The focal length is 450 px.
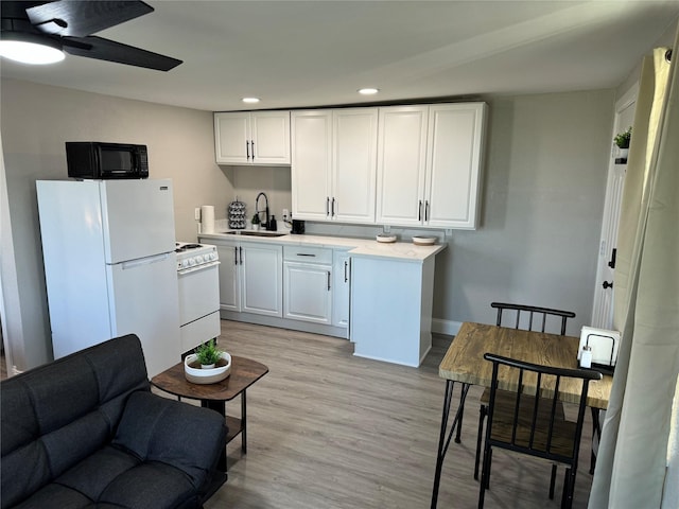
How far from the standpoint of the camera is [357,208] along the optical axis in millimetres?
4469

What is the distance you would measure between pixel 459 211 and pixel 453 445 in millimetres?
2077

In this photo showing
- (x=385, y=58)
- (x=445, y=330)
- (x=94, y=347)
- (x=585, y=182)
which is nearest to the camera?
(x=94, y=347)

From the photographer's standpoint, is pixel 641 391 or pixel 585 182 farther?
pixel 585 182

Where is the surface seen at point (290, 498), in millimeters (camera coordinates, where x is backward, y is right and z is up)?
(-2338, -259, -1284)

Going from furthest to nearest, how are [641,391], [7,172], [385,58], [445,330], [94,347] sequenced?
1. [445,330]
2. [7,172]
3. [385,58]
4. [94,347]
5. [641,391]

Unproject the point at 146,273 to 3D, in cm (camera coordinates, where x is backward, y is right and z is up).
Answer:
(-336, -145, -14)

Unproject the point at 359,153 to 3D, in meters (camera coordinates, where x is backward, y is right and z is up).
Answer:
(-4.34, 0.19, 0.99)

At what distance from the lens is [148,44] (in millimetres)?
2275

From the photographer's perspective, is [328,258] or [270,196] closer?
[328,258]

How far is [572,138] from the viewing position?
12.8ft

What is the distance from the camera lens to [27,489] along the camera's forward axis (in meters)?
1.65

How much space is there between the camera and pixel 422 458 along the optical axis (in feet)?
8.77

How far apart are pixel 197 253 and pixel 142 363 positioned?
189 cm

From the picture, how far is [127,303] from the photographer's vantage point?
3.22 meters

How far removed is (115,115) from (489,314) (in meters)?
3.94

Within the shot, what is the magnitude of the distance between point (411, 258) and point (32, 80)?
10.2ft

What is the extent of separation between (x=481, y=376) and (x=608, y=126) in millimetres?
2882

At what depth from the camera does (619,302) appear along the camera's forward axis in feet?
7.00

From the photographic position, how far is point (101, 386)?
199 cm

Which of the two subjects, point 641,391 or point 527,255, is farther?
point 527,255

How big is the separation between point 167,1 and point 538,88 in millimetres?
3028

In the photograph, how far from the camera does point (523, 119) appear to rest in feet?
13.2
